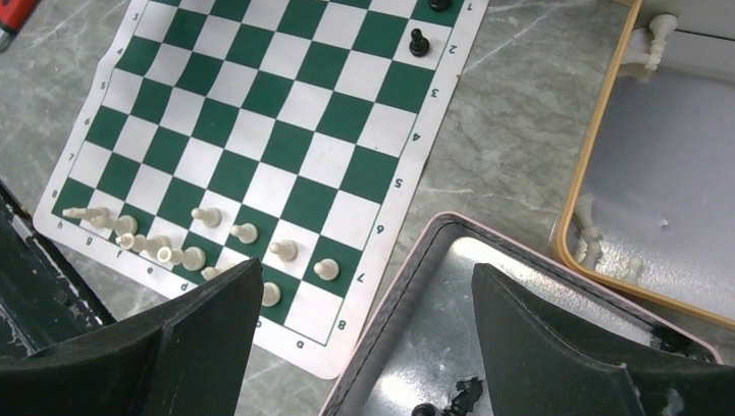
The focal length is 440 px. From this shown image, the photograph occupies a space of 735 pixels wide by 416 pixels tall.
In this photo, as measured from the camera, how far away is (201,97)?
1.293 ft

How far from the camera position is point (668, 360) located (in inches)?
2.62

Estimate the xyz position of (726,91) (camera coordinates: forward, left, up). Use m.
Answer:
(0.280, -0.234, 0.076)

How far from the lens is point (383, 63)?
35.1 centimetres

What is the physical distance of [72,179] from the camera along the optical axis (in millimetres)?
417

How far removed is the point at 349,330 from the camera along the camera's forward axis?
12.51 inches

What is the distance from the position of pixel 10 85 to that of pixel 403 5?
0.413 m

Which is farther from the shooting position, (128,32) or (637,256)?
(128,32)

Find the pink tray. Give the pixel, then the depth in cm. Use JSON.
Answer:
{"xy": [421, 321], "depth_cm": 30.4}

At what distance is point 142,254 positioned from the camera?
0.380 meters

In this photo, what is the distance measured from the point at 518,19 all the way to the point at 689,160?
155 millimetres

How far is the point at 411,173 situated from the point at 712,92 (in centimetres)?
20.6

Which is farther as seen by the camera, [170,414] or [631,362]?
[170,414]

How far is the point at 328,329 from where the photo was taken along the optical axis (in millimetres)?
322

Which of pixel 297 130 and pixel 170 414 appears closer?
pixel 170 414

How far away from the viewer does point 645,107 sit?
0.292 meters

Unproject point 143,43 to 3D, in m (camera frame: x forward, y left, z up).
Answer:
(0.426, 0.212, 0.155)

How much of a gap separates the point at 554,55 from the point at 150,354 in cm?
32.4

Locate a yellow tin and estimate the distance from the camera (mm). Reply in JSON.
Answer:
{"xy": [717, 178], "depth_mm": 271}
